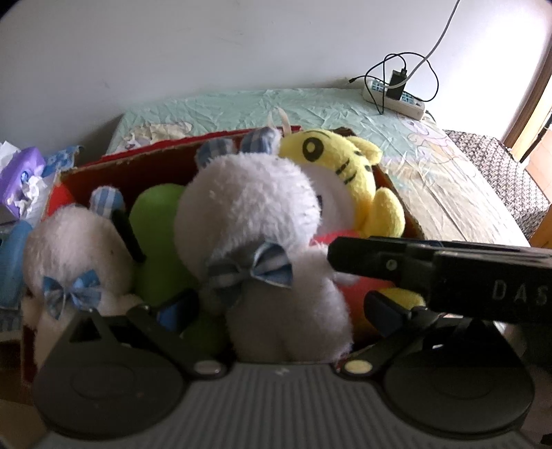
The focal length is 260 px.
How far into the scene is pixel <371, 429>, counting from the camera? In cm, please. Return JSON.
=> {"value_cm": 4}
Less than 10 centimetres from the camera: is that where the green toy @ <155, 221> is? Return JSON.
=> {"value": false}
please estimate depth for the bow-tied bear @ <262, 249>
In cm, please. Return JSON.
=> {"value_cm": 11}
which one is more distant pixel <241, 57> or pixel <157, 45>
Return JSON.
=> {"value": "pixel <241, 57>"}
Work out how far pixel <131, 130> is from the camera's viewpoint. In cm, please. Return JSON.
=> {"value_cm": 42}
